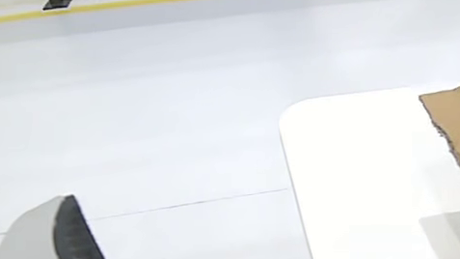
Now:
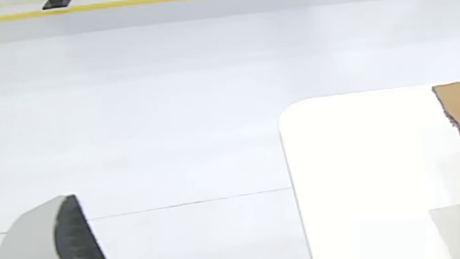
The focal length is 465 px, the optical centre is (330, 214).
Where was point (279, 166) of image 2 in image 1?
[279, 167]
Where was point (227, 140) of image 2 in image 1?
[227, 141]
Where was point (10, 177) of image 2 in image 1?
[10, 177]
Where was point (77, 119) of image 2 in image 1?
[77, 119]
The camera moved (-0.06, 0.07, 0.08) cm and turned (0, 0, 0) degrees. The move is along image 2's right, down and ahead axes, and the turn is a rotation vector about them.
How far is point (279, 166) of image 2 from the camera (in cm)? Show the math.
Same point in image 1: (279, 167)
Lens distortion: small
Without the rotation = (279, 167) rotated by (0, 0, 0) degrees = (279, 167)
Parallax in y = 167 - 166 = 1 px, too small to triangulate
Depth ≈ 153.0 cm
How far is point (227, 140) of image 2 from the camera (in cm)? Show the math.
Same point in image 1: (227, 141)
Lens distortion: small
Without the rotation = (227, 141) rotated by (0, 0, 0) degrees = (227, 141)
Parallax in y = 141 - 140 = 1 px, too small to triangulate
Depth ≈ 162.7 cm
